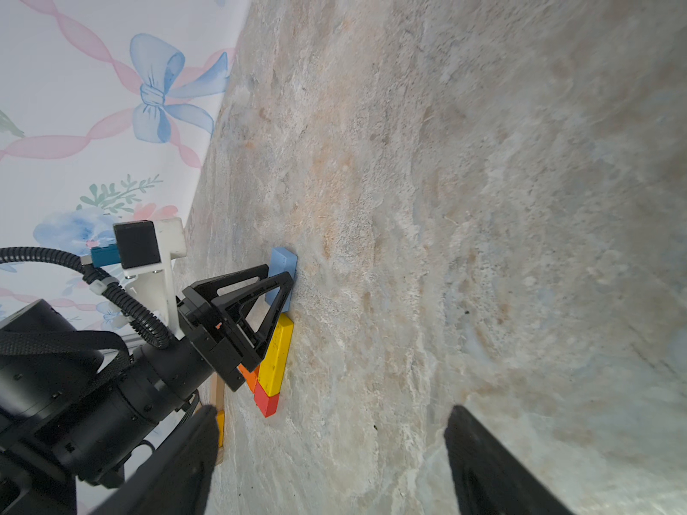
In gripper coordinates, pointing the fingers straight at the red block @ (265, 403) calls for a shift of 8.4 cm to the left and 21.0 cm down.
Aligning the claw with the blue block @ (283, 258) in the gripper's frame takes 5.7 cm to the left and 4.9 cm down.
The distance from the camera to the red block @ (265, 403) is 34.3 cm.
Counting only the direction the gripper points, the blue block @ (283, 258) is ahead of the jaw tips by 20.9 cm.
